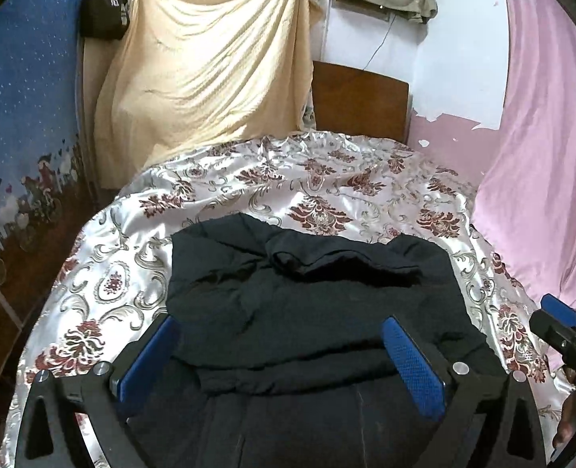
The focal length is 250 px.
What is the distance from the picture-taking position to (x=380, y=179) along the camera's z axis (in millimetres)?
853

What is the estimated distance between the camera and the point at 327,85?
1385 millimetres

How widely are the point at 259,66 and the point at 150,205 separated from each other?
1038 mm

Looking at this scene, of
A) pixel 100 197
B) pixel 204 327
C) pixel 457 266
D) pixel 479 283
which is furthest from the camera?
pixel 100 197

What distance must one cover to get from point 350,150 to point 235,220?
104.7 centimetres

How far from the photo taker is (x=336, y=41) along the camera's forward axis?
1283mm

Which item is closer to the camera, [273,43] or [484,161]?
[484,161]

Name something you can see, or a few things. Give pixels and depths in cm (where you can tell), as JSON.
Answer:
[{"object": "floral bedspread", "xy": [317, 190], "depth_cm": 72.0}, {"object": "dark navy garment", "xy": [312, 299], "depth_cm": 28.2}, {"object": "wooden headboard", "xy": [360, 102], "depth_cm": 145.5}, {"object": "cream draped cloth", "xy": [208, 67], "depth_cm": 99.0}, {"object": "pink curtain", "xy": [544, 147]}]

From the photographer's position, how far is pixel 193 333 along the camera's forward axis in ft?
0.828

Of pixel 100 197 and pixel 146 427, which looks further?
pixel 100 197

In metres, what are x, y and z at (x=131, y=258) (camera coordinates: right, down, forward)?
(-0.263, 0.039, 0.357)

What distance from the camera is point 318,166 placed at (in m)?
0.936

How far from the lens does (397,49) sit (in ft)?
4.213

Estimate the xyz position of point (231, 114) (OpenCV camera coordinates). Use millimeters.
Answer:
(-257, -559, 1034)

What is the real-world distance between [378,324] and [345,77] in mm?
1615

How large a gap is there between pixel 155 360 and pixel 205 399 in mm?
182

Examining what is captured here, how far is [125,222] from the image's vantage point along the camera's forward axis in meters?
0.421

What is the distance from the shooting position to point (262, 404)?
212 mm
